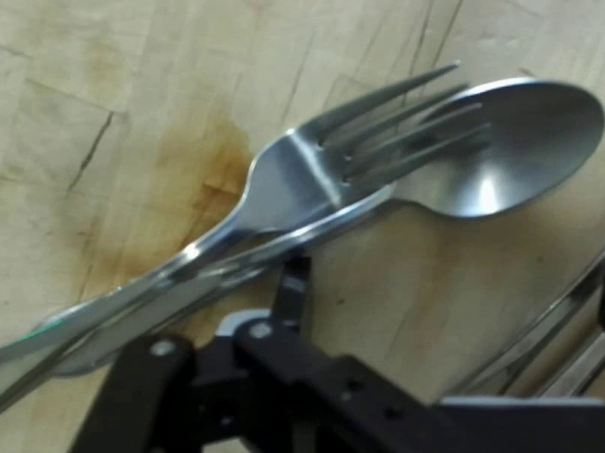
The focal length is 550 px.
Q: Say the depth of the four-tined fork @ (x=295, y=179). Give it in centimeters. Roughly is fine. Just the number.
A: 14
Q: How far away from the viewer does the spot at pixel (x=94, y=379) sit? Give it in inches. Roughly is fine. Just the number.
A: 7
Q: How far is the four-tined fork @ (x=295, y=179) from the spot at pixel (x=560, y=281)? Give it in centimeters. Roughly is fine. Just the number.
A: 9
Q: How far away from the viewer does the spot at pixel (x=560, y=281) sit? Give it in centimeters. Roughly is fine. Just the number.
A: 17
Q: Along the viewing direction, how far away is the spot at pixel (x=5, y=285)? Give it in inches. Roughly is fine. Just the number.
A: 6
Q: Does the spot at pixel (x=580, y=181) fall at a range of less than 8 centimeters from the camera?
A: No
